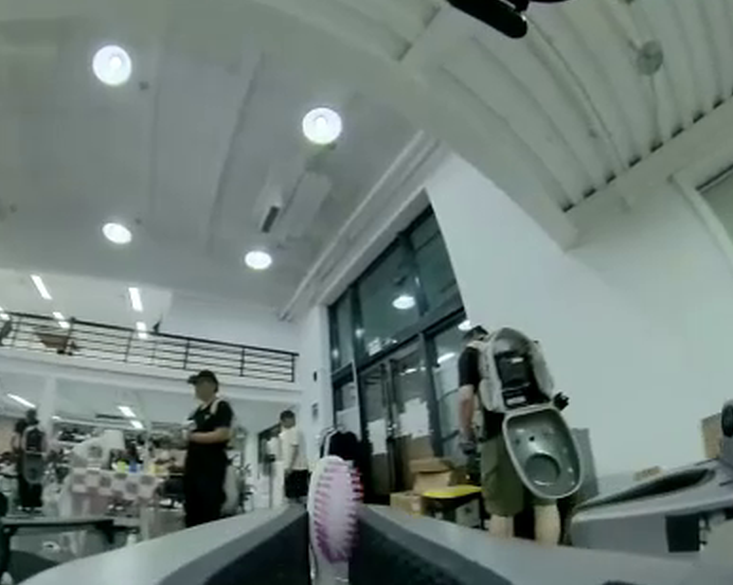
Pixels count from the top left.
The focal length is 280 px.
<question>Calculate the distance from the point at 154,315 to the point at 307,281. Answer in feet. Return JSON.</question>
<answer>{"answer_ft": 12.9}</answer>
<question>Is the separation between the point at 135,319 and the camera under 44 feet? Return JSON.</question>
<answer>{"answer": true}</answer>
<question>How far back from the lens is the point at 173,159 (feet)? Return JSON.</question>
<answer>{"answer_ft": 14.4}</answer>
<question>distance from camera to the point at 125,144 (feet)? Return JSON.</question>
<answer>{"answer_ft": 12.6}</answer>
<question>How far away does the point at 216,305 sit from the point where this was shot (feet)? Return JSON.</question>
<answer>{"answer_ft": 21.3}</answer>
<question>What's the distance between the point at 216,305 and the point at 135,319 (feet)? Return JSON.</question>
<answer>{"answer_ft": 7.0}</answer>
